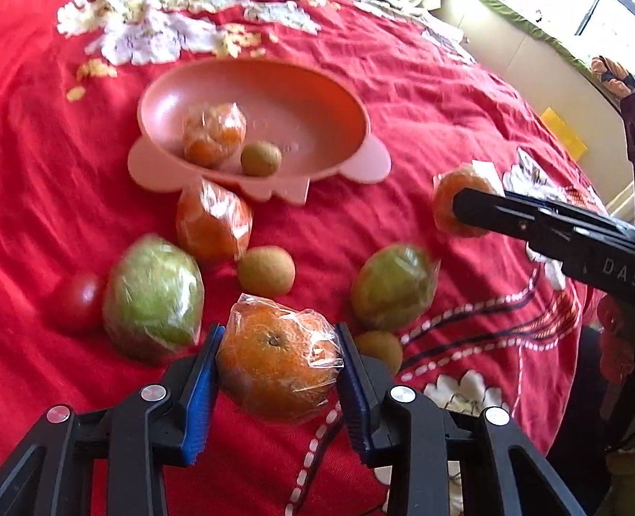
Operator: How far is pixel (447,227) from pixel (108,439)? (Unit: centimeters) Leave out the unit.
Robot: 17.8
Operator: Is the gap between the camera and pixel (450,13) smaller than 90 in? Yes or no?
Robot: yes
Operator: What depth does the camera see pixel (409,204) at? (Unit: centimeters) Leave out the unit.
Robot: 20.8
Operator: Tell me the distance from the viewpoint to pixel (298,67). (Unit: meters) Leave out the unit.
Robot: 0.230
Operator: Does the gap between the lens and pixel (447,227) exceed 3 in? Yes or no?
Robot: yes
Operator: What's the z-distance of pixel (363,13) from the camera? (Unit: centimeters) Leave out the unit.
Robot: 48.7
